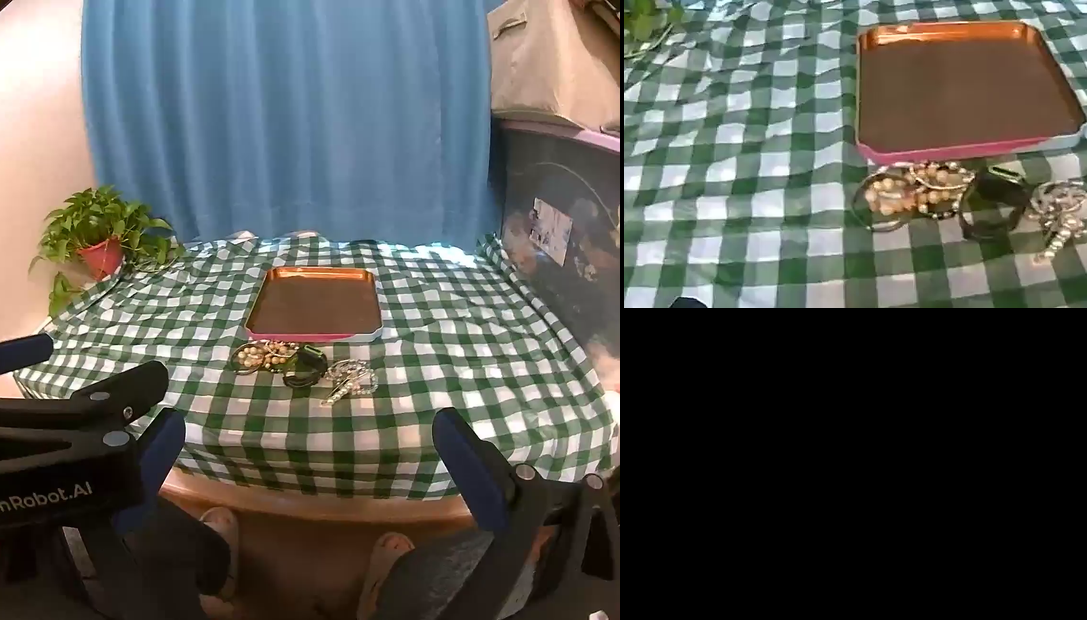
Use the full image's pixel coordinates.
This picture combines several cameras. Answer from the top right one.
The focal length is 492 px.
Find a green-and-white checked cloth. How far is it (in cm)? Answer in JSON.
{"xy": [672, 195], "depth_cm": 47.9}
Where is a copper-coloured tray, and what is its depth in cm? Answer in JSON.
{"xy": [964, 36], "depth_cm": 67.2}
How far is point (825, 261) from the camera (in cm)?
41.9
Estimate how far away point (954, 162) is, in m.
0.50
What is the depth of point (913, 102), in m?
0.58
